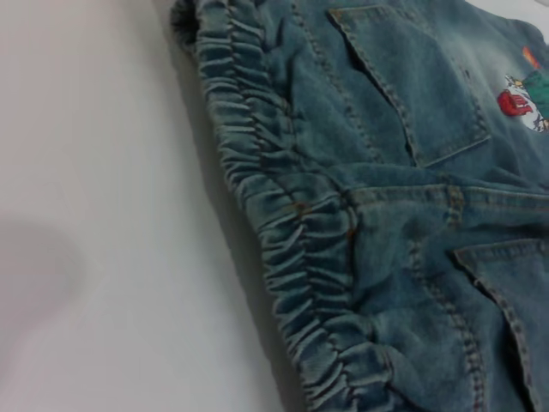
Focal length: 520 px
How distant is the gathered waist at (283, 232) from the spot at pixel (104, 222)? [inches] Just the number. 3
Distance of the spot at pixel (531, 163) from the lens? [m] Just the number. 0.47
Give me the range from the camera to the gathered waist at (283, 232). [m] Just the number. 0.22
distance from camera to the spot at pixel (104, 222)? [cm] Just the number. 20
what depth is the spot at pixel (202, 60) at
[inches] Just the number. 10
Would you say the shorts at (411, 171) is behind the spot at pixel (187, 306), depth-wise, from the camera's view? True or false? true
